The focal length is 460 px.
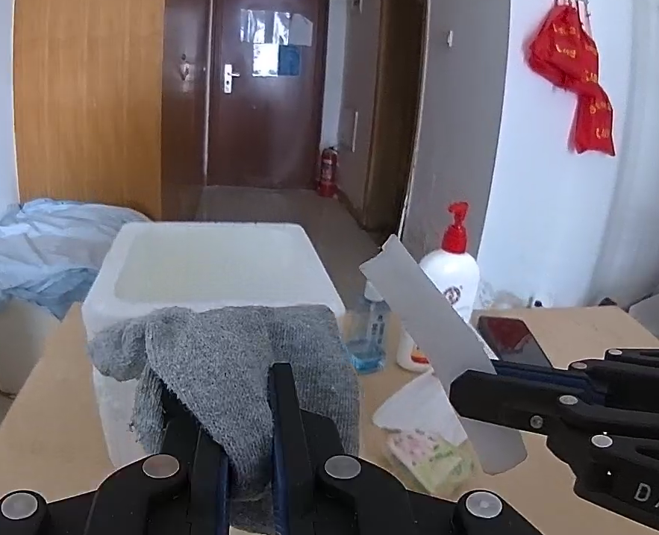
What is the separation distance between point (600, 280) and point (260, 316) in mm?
2427

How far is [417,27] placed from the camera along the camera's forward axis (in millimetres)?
2742

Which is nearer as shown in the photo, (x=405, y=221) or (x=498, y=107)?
(x=498, y=107)

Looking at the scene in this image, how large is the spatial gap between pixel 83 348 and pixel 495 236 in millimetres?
1704

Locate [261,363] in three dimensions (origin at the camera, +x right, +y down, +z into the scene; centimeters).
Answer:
(-1.7, 2.4, 11.3)

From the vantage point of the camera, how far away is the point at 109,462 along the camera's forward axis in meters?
0.337

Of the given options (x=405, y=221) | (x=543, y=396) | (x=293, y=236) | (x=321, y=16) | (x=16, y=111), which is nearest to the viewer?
(x=543, y=396)

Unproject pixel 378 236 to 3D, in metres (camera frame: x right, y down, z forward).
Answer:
(0.355, -0.216, 3.279)

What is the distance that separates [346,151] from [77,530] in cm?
396.5

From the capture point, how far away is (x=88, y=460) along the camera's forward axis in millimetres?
333

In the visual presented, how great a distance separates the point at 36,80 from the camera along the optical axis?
1.335 meters

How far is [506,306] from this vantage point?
6.592 ft

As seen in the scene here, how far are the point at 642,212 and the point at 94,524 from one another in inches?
101.60

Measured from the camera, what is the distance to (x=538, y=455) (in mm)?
409

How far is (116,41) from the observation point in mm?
1356

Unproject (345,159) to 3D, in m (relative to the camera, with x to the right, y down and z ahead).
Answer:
(0.155, -0.921, 3.876)

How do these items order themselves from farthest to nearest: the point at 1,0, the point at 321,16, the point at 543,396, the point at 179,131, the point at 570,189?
the point at 321,16 > the point at 179,131 > the point at 570,189 > the point at 1,0 > the point at 543,396

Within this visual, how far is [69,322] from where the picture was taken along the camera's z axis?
1.714ft

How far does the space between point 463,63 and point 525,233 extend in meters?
0.802

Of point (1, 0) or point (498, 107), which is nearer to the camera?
point (1, 0)

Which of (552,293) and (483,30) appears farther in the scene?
(552,293)

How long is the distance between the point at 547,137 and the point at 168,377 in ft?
6.413

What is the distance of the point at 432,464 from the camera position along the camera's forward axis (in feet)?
1.211
